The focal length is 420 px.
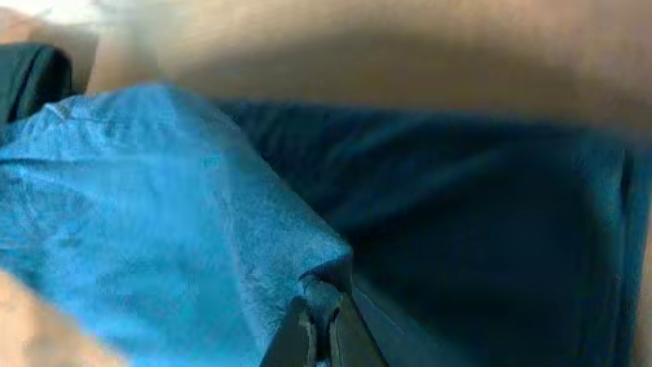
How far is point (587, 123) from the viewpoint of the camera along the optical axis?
0.587 ft

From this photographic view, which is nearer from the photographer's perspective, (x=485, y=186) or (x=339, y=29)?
(x=485, y=186)

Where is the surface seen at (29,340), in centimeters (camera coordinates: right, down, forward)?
(-37.7, 19.9, 52.6)

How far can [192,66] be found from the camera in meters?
0.372

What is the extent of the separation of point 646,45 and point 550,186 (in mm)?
67

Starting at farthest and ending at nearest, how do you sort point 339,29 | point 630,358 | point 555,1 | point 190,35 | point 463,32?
point 190,35 > point 339,29 > point 463,32 > point 555,1 > point 630,358

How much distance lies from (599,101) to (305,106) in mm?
163

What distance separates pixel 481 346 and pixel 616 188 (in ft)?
0.292

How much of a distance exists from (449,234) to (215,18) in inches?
10.75

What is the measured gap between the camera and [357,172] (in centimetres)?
24.7

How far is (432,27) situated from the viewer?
229 millimetres

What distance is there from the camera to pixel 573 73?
184 mm

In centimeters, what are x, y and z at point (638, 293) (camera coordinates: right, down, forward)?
(12.0, 4.3, 16.3)

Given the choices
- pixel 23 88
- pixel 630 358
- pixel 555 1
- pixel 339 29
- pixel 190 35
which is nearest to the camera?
pixel 630 358

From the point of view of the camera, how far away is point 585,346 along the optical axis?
0.560 feet

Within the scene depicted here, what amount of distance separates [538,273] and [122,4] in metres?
0.507

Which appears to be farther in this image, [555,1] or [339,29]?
[339,29]

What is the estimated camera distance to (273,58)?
0.305 metres

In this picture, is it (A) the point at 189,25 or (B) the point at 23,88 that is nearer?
(A) the point at 189,25

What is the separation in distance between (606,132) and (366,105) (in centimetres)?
12.2

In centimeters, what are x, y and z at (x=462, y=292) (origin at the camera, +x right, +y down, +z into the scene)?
(6.5, 5.2, 20.3)

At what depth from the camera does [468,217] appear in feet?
0.674

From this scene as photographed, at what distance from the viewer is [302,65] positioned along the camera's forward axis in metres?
0.287
